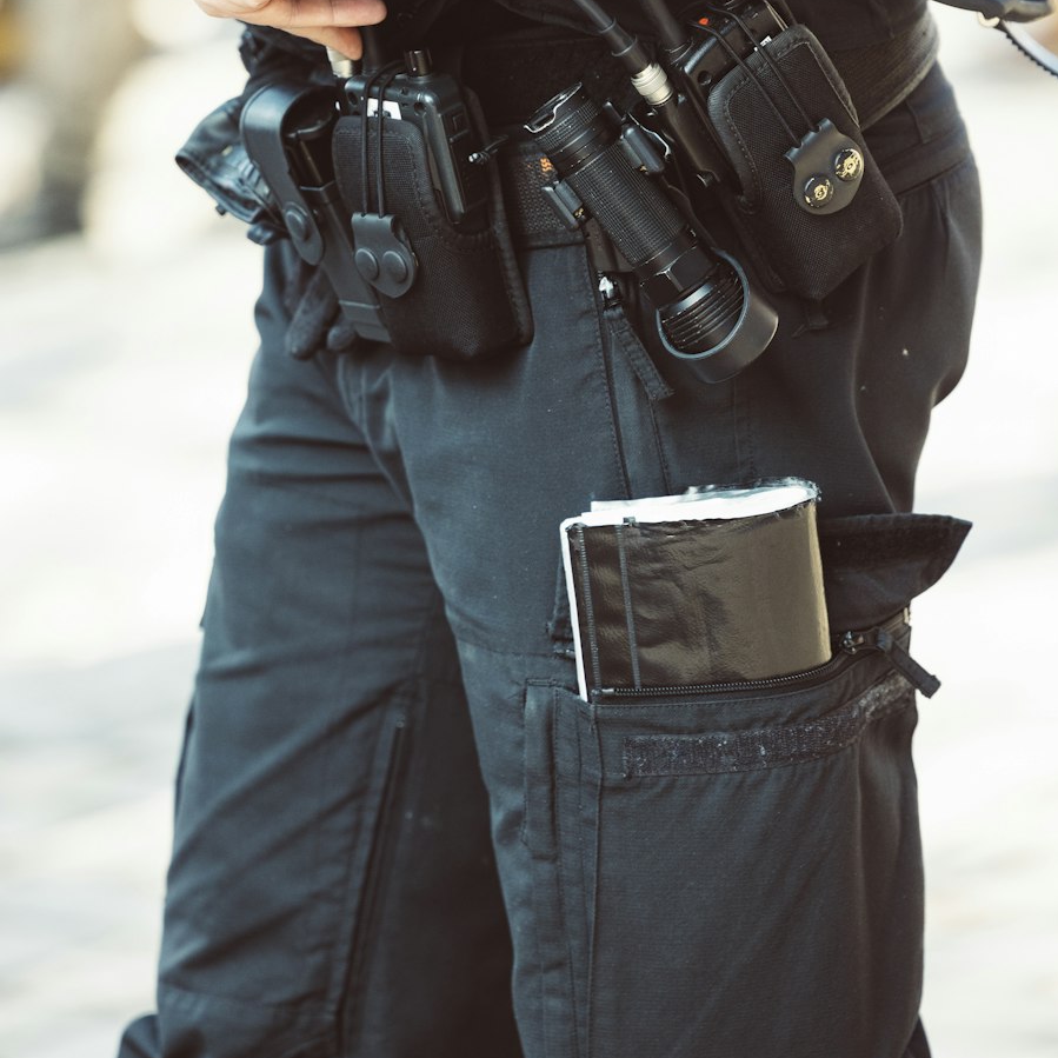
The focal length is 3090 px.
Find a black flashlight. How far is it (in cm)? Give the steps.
Pixel: (651, 234)
Opposite edges: (550, 100), (746, 365)
Apparent size = sqrt((746 - 550)**2 + (365 - 100)**2) = 330 px
Physical size ~ 14.7 cm
Distance from the camera = focal length * physical size / apparent size = 3090 * 14.7 / 330 = 137.6 cm
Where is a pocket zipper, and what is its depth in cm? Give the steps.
Pixel: (796, 676)
Opposite edges: (591, 697), (912, 658)
Apparent size = sqrt((912 - 591)**2 + (697 - 658)**2) = 323 px
Physical size ~ 14.6 cm
Distance from the camera = focal length * physical size / apparent size = 3090 * 14.6 / 323 = 139.7 cm
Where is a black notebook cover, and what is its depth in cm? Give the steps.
Pixel: (696, 590)
Opposite edges: (572, 611), (819, 569)
Apparent size = sqrt((819 - 572)**2 + (611 - 569)**2) = 251 px
Physical size ~ 11.0 cm
Distance from the camera = focal length * physical size / apparent size = 3090 * 11.0 / 251 = 135.4 cm
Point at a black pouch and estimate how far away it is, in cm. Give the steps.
Pixel: (799, 167)
Opposite edges: (767, 40), (831, 287)
Apparent size = sqrt((831 - 767)**2 + (287 - 40)**2) = 255 px
Physical size ~ 11.3 cm
Distance from the camera = focal length * physical size / apparent size = 3090 * 11.3 / 255 = 136.9 cm
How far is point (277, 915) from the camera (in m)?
1.606
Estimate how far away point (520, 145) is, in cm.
141.5
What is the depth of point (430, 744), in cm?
161.0
